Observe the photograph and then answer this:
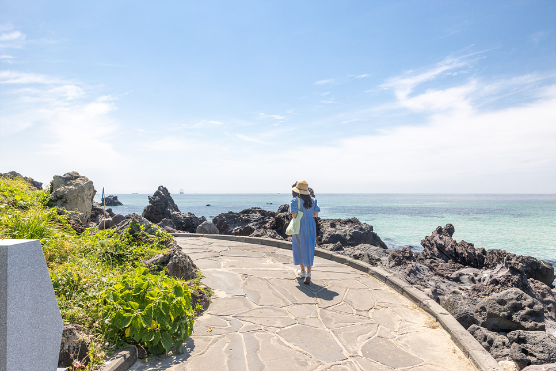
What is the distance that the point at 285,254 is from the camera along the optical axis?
8852 mm

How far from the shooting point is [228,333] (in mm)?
3980

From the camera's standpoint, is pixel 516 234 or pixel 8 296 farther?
pixel 516 234

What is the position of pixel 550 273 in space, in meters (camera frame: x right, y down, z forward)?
(9.30, 3.00, 10.52)

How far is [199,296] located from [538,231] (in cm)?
4172

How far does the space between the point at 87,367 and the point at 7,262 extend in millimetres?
1369

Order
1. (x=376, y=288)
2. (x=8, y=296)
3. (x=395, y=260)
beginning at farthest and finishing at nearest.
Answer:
1. (x=395, y=260)
2. (x=376, y=288)
3. (x=8, y=296)

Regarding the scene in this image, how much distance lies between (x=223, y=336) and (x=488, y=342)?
12.1 ft

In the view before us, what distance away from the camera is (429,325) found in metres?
4.61

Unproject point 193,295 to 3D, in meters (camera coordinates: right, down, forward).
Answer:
(-1.26, 1.65, 4.61)

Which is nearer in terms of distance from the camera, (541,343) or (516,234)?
(541,343)

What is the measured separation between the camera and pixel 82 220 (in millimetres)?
9039

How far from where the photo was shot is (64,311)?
3281 millimetres

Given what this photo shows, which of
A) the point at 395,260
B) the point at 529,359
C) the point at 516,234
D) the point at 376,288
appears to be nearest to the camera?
the point at 529,359

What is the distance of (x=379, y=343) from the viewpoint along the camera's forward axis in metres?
3.90

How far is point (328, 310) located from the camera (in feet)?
15.9

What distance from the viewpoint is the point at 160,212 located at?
87.8 ft

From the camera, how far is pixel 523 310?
4949 mm

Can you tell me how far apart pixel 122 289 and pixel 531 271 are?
41.7ft

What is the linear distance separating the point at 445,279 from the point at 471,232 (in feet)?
95.3

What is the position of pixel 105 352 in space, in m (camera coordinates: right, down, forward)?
(-1.72, 1.66, 3.07)

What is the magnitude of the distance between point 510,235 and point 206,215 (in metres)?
45.4

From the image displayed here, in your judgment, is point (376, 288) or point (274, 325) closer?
point (274, 325)
